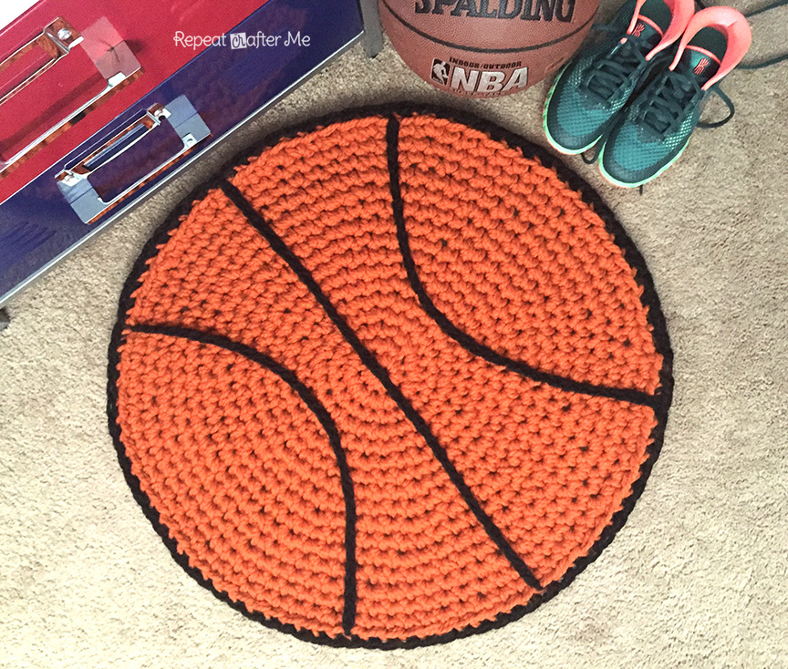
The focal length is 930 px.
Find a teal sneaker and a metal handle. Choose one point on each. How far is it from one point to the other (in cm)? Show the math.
Teal sneaker: at (675, 99), depth ~ 111.7 cm
Metal handle: at (124, 143), depth ~ 99.9 cm
Gap across the image ~ 63.2 cm
Depth gap = 111.7 - 99.9 = 11.8 cm
Total distance = sqrt(gap across the image**2 + depth gap**2) = sqrt(63.2**2 + 11.8**2) = 64.3 cm
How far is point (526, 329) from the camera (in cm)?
114.4
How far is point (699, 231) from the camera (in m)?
1.17
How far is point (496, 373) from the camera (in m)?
1.15
